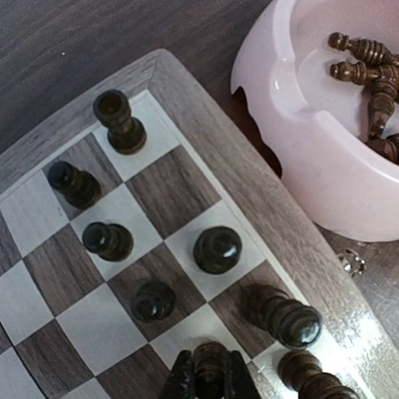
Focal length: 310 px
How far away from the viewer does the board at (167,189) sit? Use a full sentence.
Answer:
The board at (167,189) sits 129 mm from the camera.
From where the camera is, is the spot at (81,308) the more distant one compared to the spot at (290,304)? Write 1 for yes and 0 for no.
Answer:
1
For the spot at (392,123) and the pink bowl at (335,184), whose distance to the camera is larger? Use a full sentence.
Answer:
Given the spot at (392,123) and the pink bowl at (335,184), the farther one from the lens is the spot at (392,123).
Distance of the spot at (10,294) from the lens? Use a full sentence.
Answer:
The spot at (10,294) appears at a camera distance of 119 mm.
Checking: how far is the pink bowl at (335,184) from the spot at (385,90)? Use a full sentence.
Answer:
The segment joining the pink bowl at (335,184) and the spot at (385,90) has a length of 83 mm.
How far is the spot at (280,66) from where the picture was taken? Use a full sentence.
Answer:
The depth of the spot at (280,66) is 116 mm.
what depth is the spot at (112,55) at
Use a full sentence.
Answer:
The estimated depth of the spot at (112,55) from the camera is 175 mm.
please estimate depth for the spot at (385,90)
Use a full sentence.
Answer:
From the viewpoint of this photo, the spot at (385,90) is 148 mm away.
